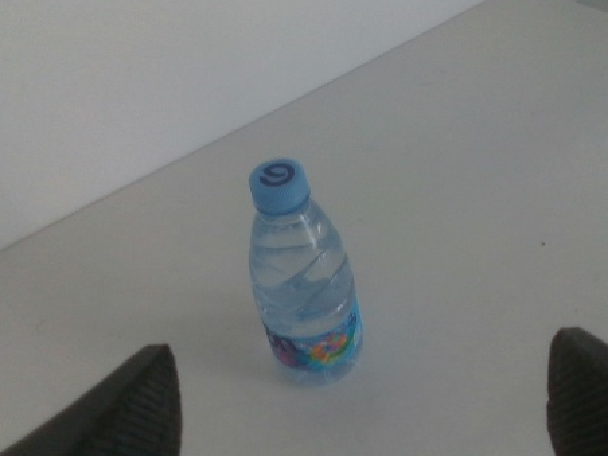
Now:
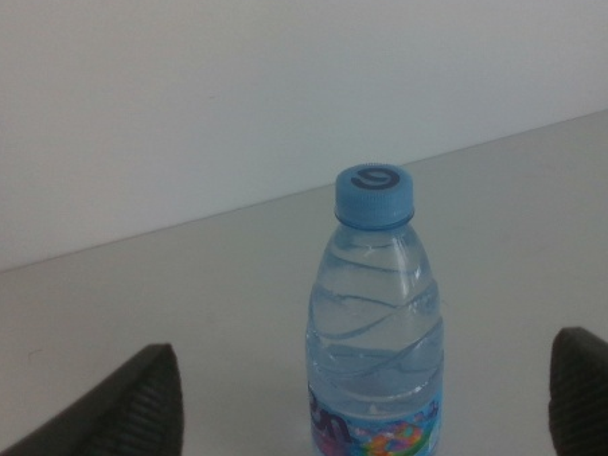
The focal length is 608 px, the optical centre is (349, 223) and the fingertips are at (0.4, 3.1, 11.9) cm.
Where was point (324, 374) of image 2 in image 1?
[270, 314]
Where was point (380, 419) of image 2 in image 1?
[314, 334]
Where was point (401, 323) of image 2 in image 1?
[317, 268]
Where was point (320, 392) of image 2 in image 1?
[270, 325]
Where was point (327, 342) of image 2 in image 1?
[267, 292]
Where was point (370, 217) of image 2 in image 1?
[279, 205]
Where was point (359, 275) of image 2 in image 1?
[280, 243]
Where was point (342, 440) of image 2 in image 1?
[292, 352]
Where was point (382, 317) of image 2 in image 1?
[302, 268]
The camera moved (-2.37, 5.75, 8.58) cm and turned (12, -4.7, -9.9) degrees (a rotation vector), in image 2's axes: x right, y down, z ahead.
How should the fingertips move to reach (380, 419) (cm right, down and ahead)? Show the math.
Same point in image 1: (314, 334)
Lens distortion: small
Without the rotation = (314, 334) rotated by (-12, 4.7, 9.9) degrees = (332, 468)
Disparity in y = 468 - 419 = 49 px
Pixels from centre = 468 - 223 = 245 px
Depth = (focal length · move down - pixels from centre · move ahead) / disparity = (608 · 5.75 - 245 · 8.58) / 49 = (3496 - 2102.1) / 49 = 1393.9 / 49 = 28.4 cm
Right of the camera = (x - centre x) · depth / focal length = (380 - 349) · 28.4 / 608 = 1.4 cm
Down from the camera = (y - centre y) · depth / focal length = (419 - 223) · 28.4 / 608 = 9.2 cm
Offset = (right, down, depth) - fingertips = (1.4, 9.2, 28.4) - (0.4, 3.1, 11.9) = (1.0, 6.1, 16.5) cm
Between the fingers? no
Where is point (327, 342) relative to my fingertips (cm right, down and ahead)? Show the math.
Same point in image 1: (267, 292)
Lens distortion: small
Without the rotation = (267, 292) rotated by (-12, 4.7, 9.9) degrees = (292, 413)
Disparity in y = 413 - 342 = 71 px
Pixels from centre = 413 - 223 = 190 px
Depth = (focal length · move down - pixels from centre · move ahead) / disparity = (608 · 5.75 - 190 · 8.58) / 71 = (3496 - 1630.2) / 71 = 1865.8 / 71 = 26.3 cm
Right of the camera = (x - centre x) · depth / focal length = (327 - 349) · 26.3 / 608 = -1.0 cm
Down from the camera = (y - centre y) · depth / focal length = (342 - 223) · 26.3 / 608 = 5.1 cm
Offset = (right, down, depth) - fingertips = (-1.0, 5.1, 26.3) - (0.4, 3.1, 11.9) = (-1.4, 2.0, 14.4) cm
Between the fingers? no
